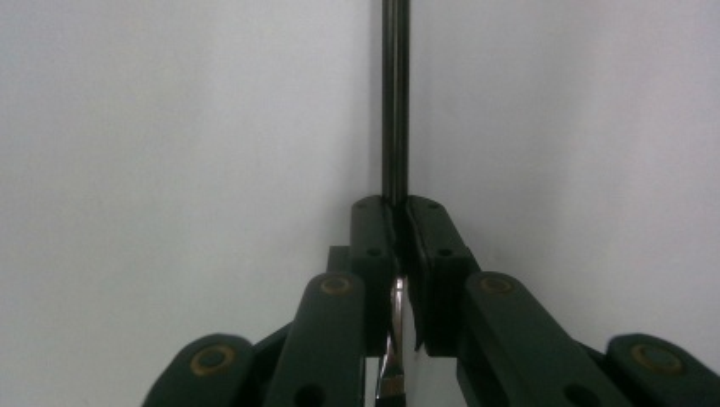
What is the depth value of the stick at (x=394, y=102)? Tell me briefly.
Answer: Somewhere near 3.8 in.
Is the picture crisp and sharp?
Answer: No, it's a bit soft and grainy.
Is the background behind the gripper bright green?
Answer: No, it's pale grey or white.
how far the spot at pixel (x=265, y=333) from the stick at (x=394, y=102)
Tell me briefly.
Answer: Approximately 3.0 in.
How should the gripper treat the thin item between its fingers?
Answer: Keep a steady, centred grip on it so it doesn't twist or slip.
